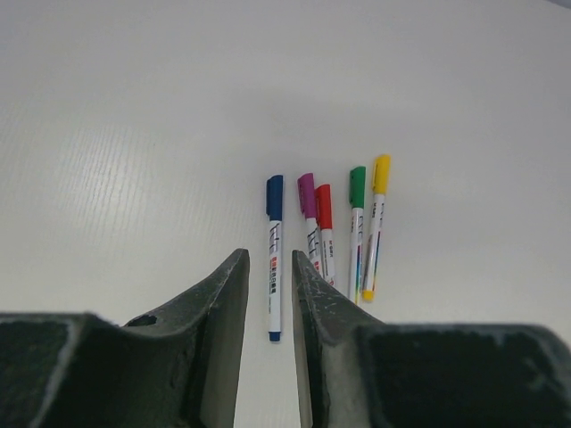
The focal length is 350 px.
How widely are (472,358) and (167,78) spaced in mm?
341

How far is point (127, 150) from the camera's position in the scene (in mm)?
295

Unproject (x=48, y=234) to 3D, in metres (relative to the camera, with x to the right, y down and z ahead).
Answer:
(-0.182, 0.014, 0.266)

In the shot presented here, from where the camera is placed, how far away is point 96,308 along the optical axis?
26.3 cm

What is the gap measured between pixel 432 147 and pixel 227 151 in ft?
0.703

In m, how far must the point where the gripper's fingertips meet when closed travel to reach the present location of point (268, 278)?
0.153

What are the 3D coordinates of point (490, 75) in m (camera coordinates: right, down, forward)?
(0.244, -0.167, 0.409)

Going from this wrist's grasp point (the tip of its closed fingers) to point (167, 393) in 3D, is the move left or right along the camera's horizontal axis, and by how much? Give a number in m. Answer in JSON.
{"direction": "left", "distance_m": 0.021}

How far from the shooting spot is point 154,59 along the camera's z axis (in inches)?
12.53

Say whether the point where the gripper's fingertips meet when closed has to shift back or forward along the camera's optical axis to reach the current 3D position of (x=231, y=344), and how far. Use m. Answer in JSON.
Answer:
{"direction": "back", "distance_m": 0.040}

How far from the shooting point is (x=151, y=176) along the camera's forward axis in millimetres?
294

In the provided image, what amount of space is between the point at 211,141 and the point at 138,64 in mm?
97

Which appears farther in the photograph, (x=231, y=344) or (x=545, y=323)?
(x=545, y=323)

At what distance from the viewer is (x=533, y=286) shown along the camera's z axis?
35.8 cm

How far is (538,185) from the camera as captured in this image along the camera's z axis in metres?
0.389

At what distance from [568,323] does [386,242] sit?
0.217 meters

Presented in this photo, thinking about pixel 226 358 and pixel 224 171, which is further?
pixel 224 171

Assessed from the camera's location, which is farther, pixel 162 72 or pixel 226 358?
pixel 162 72

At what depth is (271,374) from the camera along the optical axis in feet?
0.922

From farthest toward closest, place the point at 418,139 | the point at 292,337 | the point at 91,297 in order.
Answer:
the point at 418,139 → the point at 292,337 → the point at 91,297

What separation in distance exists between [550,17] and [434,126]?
0.869ft

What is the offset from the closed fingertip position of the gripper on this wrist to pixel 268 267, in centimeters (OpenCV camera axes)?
(-1.4, 2.5, 15.0)

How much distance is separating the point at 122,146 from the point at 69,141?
42 mm

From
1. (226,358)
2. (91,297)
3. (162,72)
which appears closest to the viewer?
(226,358)

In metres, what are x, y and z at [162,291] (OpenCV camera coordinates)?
(-0.097, 0.059, 0.276)

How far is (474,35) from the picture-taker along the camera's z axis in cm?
41.8

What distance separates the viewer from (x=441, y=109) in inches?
15.00
